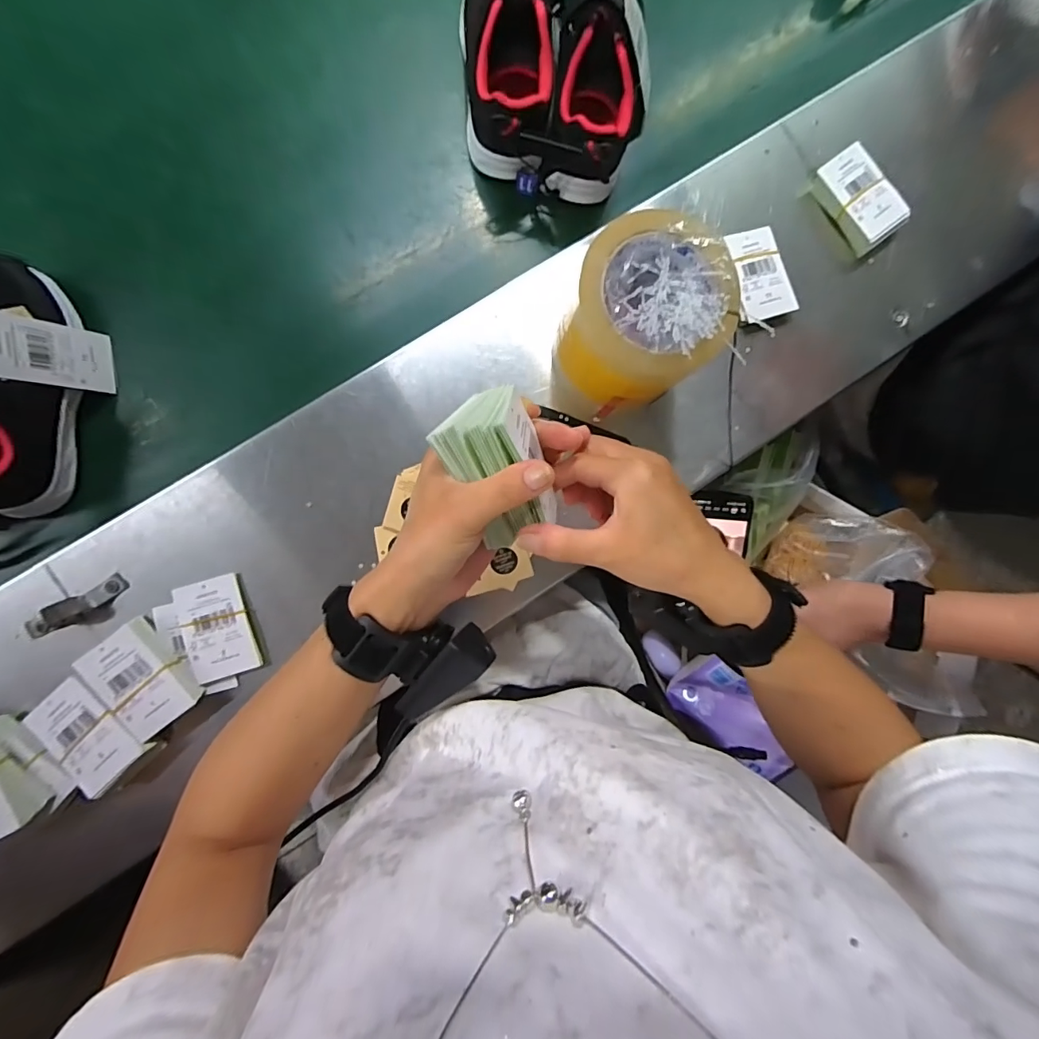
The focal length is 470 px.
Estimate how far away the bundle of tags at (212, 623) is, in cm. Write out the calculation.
Endpoints: (200, 581), (231, 677)
True size ~ 8.0 cm
Size in the image = sqrt((231 - 200)**2 + (677 - 581)**2) = 101 px
Depth = focal length * true size / size in the image = 470 * 8.0 / 101 = 37.2 cm
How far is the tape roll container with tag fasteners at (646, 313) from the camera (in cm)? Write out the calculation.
Endpoints: (646, 209), (646, 403)
True size ~ 14.4 cm
Size in the image = 403 - 209 = 194 px
Depth = focal length * true size / size in the image = 470 * 14.4 / 194 = 34.9 cm
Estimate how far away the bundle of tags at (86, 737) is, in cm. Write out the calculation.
Endpoints: (45, 697), (122, 774)
True size ~ 8.3 cm
Size in the image = sqrt((122 - 45)**2 + (774 - 697)**2) = 109 px
Depth = focal length * true size / size in the image = 470 * 8.3 / 109 = 35.8 cm
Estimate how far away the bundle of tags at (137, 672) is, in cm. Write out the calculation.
Endpoints: (106, 638), (173, 721)
True size ~ 8.2 cm
Size in the image = sqrt((173 - 106)**2 + (721 - 638)**2) = 107 px
Depth = focal length * true size / size in the image = 470 * 8.2 / 107 = 36.0 cm
